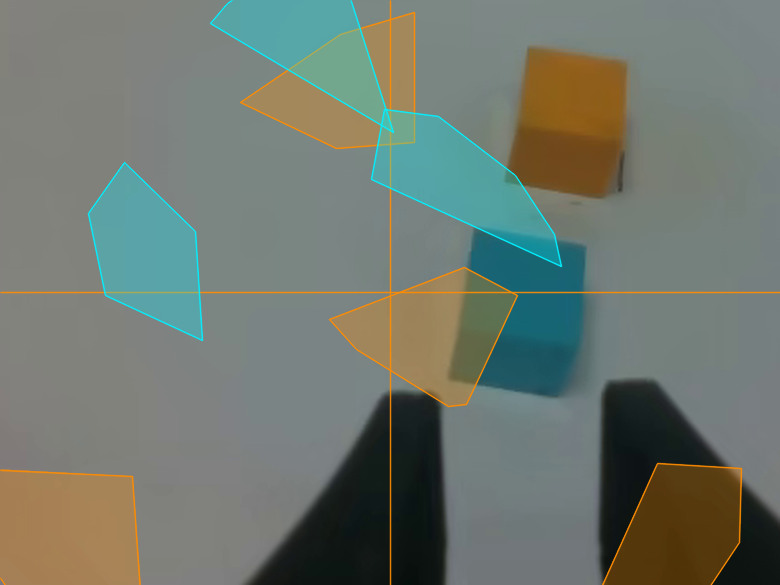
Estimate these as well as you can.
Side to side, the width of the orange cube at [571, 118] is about 4.1 cm.
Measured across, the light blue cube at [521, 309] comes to 4.0 cm.
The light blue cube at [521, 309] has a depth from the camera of 36.2 cm.
